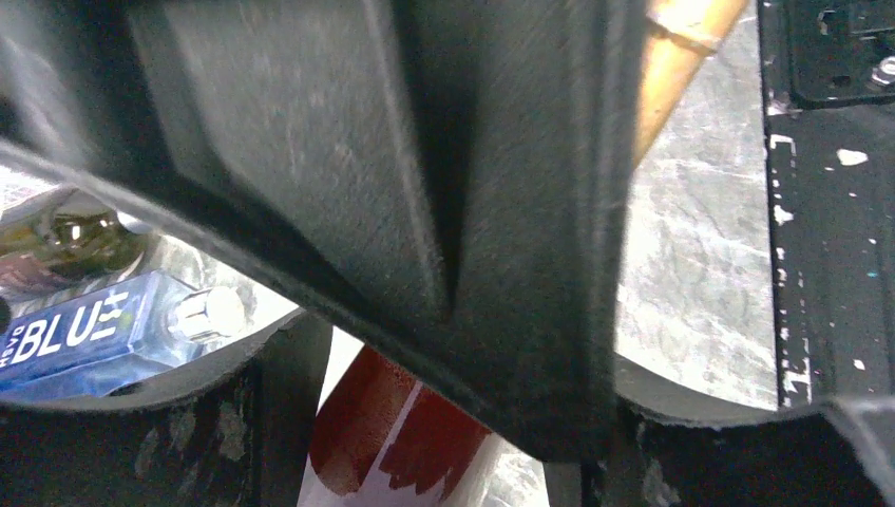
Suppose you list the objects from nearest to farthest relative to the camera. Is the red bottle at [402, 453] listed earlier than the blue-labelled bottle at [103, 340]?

yes

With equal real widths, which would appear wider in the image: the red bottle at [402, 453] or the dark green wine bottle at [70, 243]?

the red bottle

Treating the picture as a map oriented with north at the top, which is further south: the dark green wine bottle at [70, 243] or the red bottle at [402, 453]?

the red bottle

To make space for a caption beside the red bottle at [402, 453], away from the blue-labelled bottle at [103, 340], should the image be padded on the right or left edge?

right

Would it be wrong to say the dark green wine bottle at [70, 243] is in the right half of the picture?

yes

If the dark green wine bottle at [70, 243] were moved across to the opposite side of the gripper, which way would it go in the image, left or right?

right

